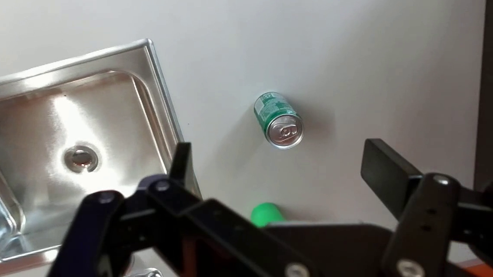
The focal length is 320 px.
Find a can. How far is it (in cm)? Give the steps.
Pixel: (279, 120)
Edge pixels: (261, 127), (296, 112)
Size in the image = √((296 - 261)² + (127 - 112)²) = 38 px
Actual size ≈ 5.2 cm
Distance = focal length · actual size / size in the image = 320 · 5.2 / 38 = 43.8 cm
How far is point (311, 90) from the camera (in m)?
0.532
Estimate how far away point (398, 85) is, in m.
0.539
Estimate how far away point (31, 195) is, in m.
0.681
